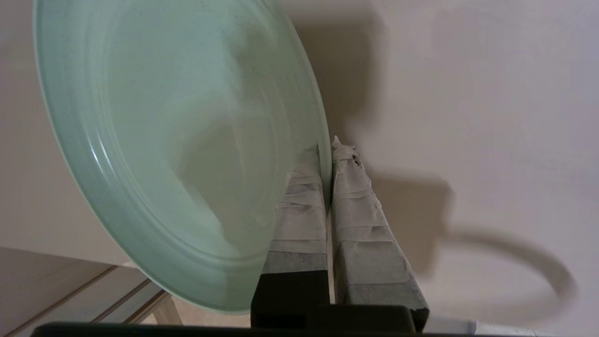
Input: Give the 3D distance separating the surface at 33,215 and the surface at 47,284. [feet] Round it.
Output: It comes to 5 ft.
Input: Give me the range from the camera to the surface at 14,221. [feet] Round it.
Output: 1 ft from the camera.
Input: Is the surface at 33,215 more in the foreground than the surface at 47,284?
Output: Yes.
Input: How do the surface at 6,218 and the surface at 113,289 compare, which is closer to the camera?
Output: The surface at 6,218 is the nearer one.
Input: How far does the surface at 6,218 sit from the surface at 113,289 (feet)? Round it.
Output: It's about 5 ft.
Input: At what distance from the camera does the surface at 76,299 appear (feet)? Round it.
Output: I'd estimate 5 ft.
